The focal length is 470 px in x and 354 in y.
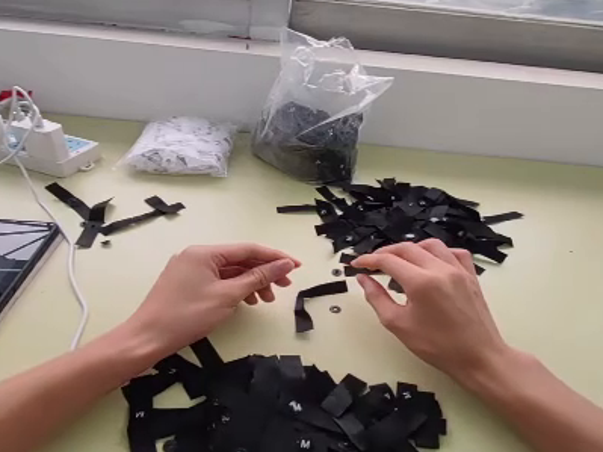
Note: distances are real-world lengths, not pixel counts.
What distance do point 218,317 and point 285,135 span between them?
26.3cm

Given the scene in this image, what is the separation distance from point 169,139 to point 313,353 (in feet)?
1.182

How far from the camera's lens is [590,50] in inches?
25.52

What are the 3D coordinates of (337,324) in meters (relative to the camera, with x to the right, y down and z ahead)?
(0.030, 0.109, 0.404)

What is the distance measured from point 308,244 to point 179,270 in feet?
0.538

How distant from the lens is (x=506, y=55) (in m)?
0.664

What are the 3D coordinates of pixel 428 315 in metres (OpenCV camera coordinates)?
(0.091, 0.084, 0.345)

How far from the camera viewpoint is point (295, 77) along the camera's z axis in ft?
1.491

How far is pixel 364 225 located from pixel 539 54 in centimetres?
45.6

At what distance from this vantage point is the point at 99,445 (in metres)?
0.308

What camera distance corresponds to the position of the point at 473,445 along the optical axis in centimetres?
32.5

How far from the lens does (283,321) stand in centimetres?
39.7

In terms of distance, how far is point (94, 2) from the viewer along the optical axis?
1.941ft

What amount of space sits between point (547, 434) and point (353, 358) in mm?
139

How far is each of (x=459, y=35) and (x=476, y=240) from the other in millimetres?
406

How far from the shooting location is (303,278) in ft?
1.422

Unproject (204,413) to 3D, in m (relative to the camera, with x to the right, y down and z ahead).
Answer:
(-0.065, 0.165, 0.328)

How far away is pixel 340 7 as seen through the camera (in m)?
0.612
